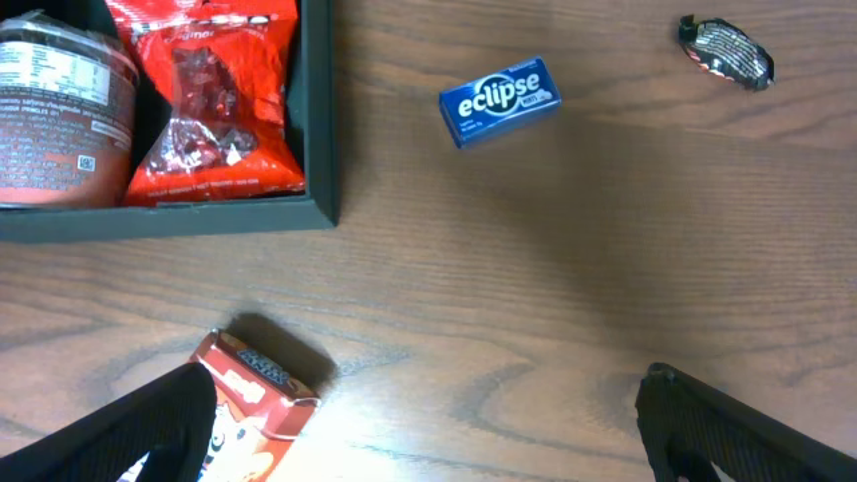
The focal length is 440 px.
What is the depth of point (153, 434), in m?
0.07
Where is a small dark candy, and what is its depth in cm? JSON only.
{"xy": [718, 46], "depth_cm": 31.2}
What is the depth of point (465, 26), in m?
0.33
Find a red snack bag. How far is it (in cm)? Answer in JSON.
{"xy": [209, 47], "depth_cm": 26.1}
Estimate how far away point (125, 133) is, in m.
0.26
